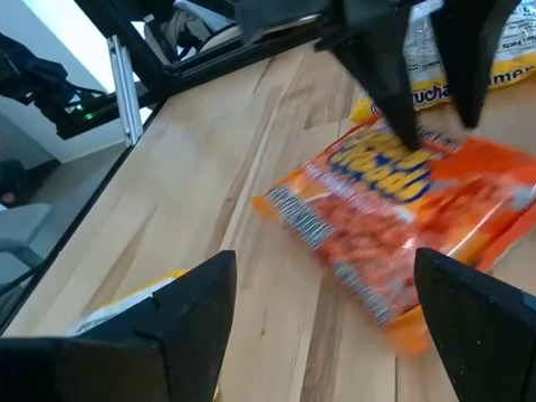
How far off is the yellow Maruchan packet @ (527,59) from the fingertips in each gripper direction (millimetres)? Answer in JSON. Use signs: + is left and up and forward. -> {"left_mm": -131, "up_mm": 60, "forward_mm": 141}
